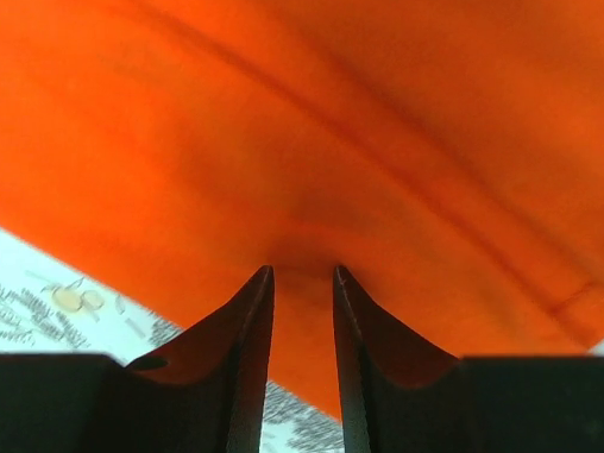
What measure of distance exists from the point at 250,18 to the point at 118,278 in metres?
0.10

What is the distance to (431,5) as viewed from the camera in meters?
0.11

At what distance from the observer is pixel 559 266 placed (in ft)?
0.47

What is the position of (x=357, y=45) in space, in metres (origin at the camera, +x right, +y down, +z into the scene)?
(0.014, -0.046, 0.118)

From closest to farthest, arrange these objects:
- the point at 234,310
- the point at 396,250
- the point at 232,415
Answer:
the point at 232,415
the point at 234,310
the point at 396,250

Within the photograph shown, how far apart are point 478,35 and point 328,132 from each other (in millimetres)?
46

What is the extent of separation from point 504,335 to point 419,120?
8.1cm

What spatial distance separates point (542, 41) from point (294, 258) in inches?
3.72

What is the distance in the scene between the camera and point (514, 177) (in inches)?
5.12

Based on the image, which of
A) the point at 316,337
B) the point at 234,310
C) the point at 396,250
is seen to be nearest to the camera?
the point at 234,310

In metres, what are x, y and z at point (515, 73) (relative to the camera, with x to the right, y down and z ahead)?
(0.054, -0.039, 0.117)

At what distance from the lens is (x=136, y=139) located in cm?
14.0

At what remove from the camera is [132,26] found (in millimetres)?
124

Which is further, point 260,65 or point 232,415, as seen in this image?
point 260,65

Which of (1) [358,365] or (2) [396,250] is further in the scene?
(2) [396,250]

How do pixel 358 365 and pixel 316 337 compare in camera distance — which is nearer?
pixel 358 365

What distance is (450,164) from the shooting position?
13.2 cm

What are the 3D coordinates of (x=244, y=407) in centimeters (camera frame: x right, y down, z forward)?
(-1.1, 3.3, 8.6)

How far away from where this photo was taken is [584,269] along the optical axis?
141 mm

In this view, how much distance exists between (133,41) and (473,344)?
0.474 ft

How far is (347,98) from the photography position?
0.415 feet

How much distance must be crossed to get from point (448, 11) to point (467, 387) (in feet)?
0.34

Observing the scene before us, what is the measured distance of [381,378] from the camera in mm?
66
